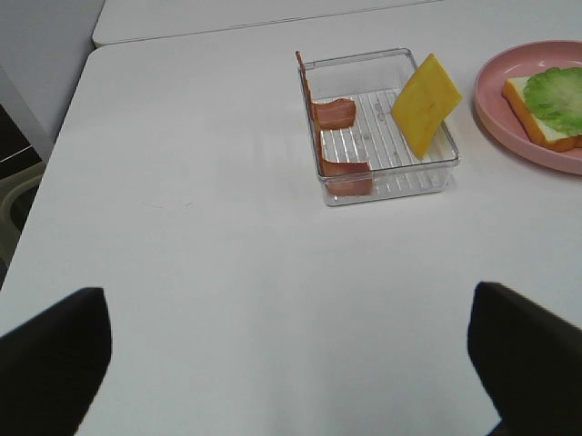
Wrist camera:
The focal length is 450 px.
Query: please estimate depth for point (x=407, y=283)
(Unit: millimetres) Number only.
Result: 392
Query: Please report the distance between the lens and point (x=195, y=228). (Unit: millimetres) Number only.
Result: 454
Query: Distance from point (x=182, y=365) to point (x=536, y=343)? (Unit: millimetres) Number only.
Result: 322
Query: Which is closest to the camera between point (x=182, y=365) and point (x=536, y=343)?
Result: point (x=536, y=343)
